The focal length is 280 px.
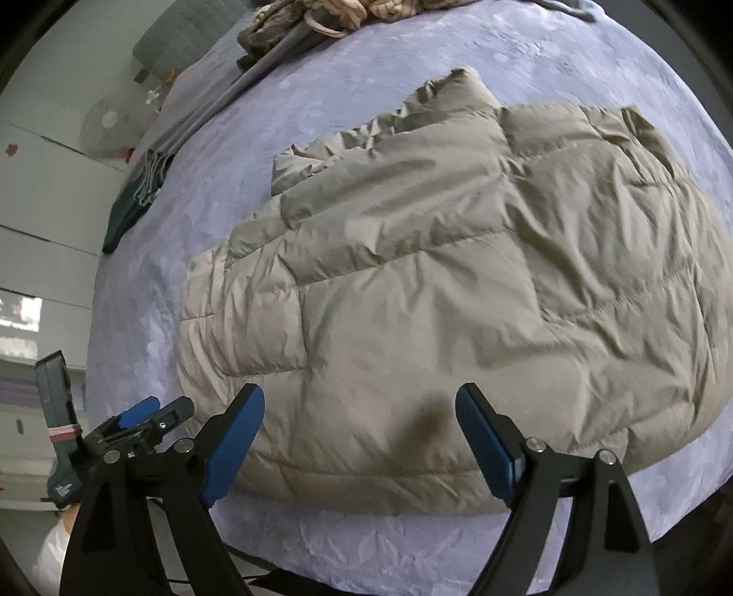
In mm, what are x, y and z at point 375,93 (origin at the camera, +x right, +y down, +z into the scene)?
(19, -289, 287)

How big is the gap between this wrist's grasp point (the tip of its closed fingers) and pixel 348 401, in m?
0.045

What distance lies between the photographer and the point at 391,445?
6.03 inches

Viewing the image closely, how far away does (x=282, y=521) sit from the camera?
21.3 centimetres

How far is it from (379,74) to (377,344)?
1.255 feet

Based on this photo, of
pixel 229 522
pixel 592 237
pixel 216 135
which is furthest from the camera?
pixel 216 135

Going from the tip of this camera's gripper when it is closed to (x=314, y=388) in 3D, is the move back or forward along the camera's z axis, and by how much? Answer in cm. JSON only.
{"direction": "forward", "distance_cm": 5.4}

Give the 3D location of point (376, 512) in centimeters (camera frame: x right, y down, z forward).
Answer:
(1.1, 14.0, 15.7)

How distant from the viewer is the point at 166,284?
1.369 ft

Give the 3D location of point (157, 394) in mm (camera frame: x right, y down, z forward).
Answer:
(-354, 146, 375)

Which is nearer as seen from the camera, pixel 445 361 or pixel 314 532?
pixel 445 361

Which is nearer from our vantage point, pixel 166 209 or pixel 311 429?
pixel 311 429

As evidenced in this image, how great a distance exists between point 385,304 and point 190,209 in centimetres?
46.6

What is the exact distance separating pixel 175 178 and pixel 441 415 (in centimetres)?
73.6

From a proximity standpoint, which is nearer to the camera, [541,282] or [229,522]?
[541,282]

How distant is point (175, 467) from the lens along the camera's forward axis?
5.9 centimetres

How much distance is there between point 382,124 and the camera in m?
0.254

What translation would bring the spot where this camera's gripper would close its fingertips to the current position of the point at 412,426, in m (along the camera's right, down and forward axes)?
(0.028, 0.029, 0.019)

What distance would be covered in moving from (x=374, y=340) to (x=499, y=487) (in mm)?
112

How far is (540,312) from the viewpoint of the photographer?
0.128 meters

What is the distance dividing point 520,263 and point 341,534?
0.248 meters

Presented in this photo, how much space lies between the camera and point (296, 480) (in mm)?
188

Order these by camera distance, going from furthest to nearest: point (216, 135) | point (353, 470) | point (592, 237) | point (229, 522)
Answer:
point (216, 135) > point (229, 522) > point (353, 470) > point (592, 237)

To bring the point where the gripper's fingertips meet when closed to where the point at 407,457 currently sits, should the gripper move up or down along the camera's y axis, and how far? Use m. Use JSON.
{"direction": "down", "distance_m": 0.050}

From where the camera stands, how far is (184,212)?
43.7 cm

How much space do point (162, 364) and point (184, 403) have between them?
0.825 feet

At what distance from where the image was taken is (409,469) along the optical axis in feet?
0.482
